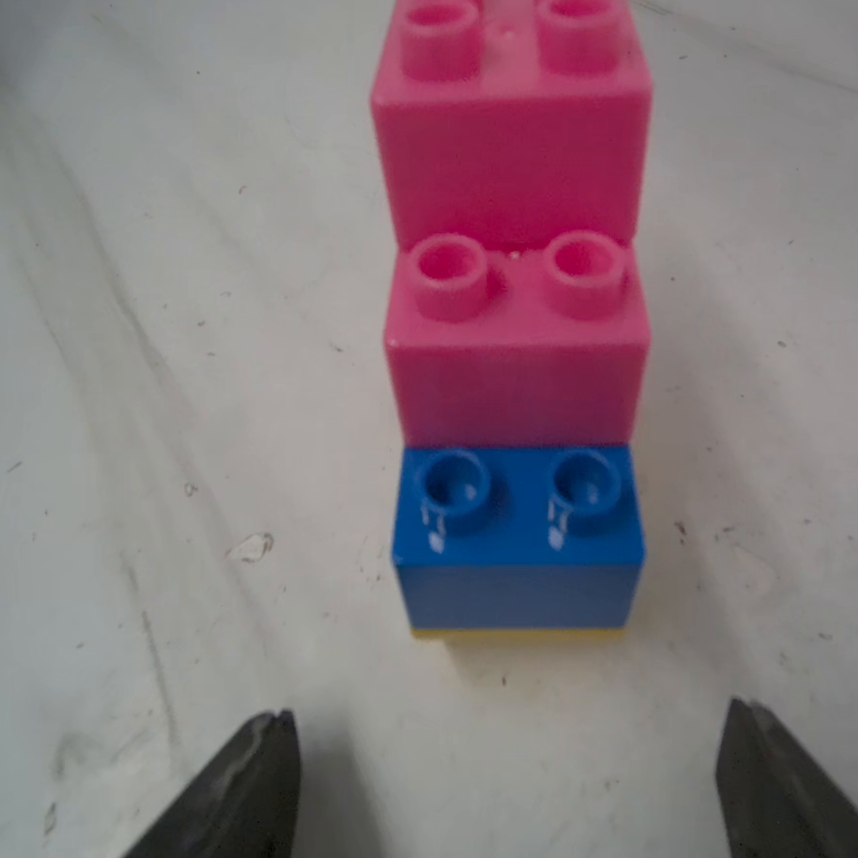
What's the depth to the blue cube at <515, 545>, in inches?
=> 3.2 inches.
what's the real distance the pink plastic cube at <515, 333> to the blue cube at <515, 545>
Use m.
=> About 0.025 metres apart.
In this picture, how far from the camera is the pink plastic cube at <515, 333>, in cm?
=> It's about 7.6 centimetres away.
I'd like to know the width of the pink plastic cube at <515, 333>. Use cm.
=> I'd say 3.1 centimetres.
